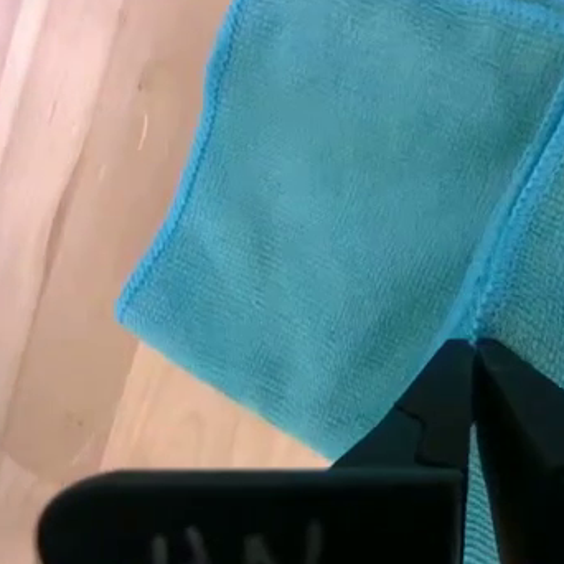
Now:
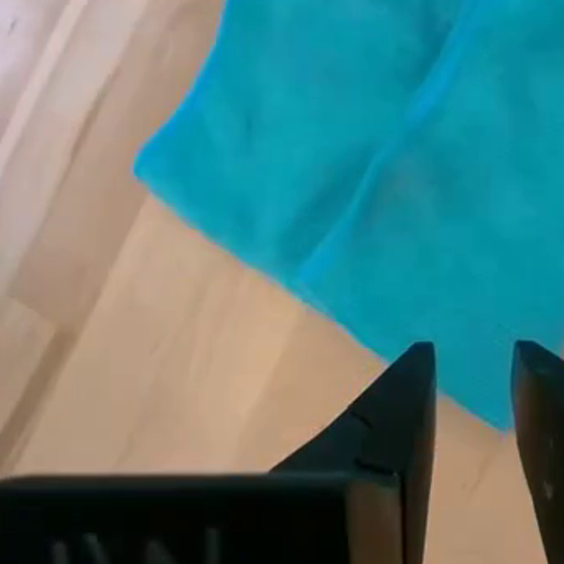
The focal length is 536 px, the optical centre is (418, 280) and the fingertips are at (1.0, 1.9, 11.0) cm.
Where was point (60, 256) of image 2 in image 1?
[50, 403]
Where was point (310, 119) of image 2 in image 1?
[346, 235]
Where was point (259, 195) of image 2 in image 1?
[286, 341]
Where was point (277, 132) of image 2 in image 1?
[302, 254]
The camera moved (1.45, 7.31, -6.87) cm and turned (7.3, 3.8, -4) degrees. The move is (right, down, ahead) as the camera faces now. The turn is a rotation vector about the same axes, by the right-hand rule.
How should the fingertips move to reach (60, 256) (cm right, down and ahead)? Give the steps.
In image 1: (50, 403)
Lens distortion: small
Corrected for the turn = (50, 403) rotated by (-7.3, -3.8, 4) degrees = (-31, 456)
Disparity in y = 456 − 256 = 200 px
Pixels from centre = 456 − 280 = 176 px
Depth = (focal length × move down − pixels from centre × move ahead) / disparity = (536 × 7.31 − 176 × (-6.87)) / 200 = (3918.16 − (-1209.12)) / 200 = 5127.28 / 200 = 25.6 cm
Right of the camera ≈ -17.3 cm
Down from the camera ≈ -1.2 cm
From the fingertips = (right, down, depth) − fingertips = (-17.3, -1.2, 25.6) − (1.0, 1.9, 11.0) = (-18.3, -3.1, 14.6) cm
Between the fingers? no
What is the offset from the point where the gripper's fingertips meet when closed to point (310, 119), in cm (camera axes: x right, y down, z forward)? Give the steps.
In image 1: (346, 235)
Lens distortion: small
Corrected for the turn = (346, 235) rotated by (-7.3, -3.8, 4) degrees = (311, 297)
Disparity in y = 297 − 119 = 178 px
Pixels from centre = 297 − 280 = 17 px
Depth = (focal length × move down − pixels from centre × move ahead) / disparity = (536 × 7.31 − 17 × (-6.87)) / 178 = (3918.16 − (-116.79)) / 178 = 4034.95 / 178 = 22.7 cm
Right of the camera = (x − centre x) × depth / focal length = (310 − 418) × 22.7 / 536 = -4.6 cm
Down from the camera = (y − centre y) × depth / focal length = (119 − 280) × 22.7 / 536 = -6.8 cm
From the fingertips = (right, down, depth) − fingertips = (-4.6, -6.8, 22.7) − (1.0, 1.9, 11.0) = (-5.6, -8.7, 11.7) cm
Between the fingers? no
